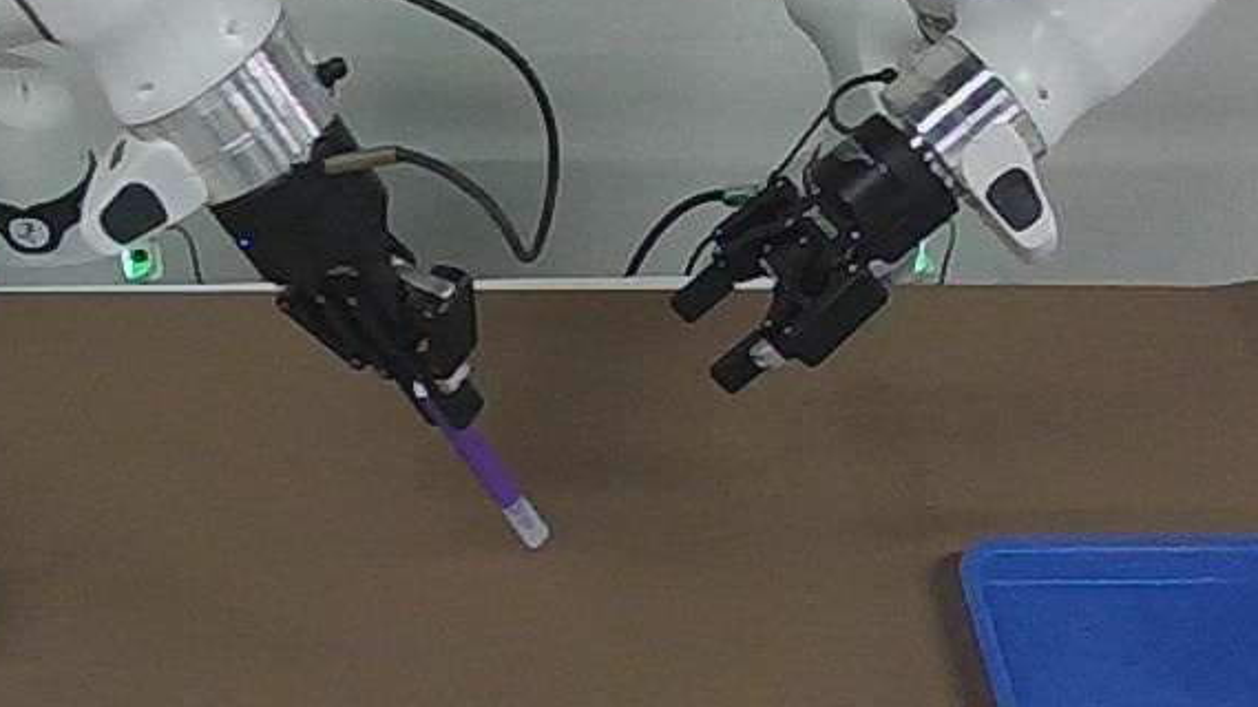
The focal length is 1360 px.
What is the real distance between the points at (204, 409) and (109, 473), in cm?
9.9
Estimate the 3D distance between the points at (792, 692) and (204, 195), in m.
0.60
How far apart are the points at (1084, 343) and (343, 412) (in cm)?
66.1
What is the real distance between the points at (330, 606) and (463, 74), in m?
1.02
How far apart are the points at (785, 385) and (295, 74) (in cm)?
69.3
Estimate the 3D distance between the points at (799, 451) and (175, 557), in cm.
52.0
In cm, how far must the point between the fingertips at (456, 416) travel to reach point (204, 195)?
19.8
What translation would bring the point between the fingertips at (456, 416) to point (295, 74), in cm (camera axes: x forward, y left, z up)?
-15.5, 6.8, 13.2
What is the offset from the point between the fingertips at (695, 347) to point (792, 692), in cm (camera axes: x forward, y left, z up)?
17.6, -10.2, -22.9
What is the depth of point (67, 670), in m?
1.00
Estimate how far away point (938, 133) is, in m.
0.73
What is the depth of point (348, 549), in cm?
107.3
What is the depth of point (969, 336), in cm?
121.3
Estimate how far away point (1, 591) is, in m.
1.04
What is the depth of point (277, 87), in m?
0.58
